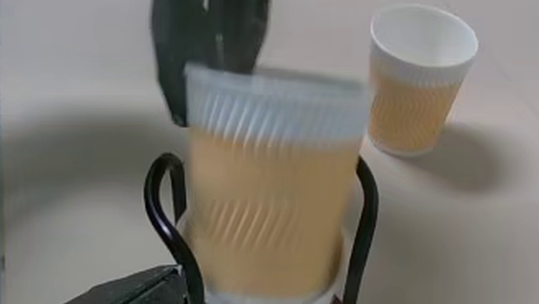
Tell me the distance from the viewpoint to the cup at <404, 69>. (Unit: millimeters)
405 millimeters
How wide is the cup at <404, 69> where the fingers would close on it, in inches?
2 inches
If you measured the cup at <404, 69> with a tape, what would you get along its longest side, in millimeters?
100 millimeters
